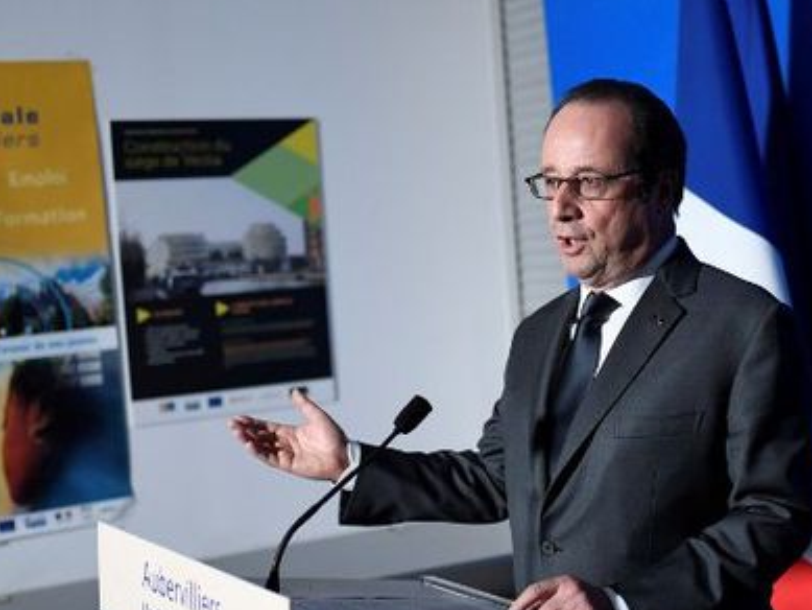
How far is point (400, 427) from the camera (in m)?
1.729
